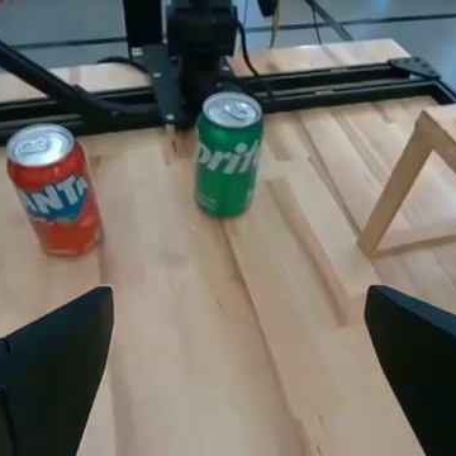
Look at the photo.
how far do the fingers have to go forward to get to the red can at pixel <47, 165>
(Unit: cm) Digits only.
23.2
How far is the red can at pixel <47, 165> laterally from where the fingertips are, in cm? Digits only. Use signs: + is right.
-13.9
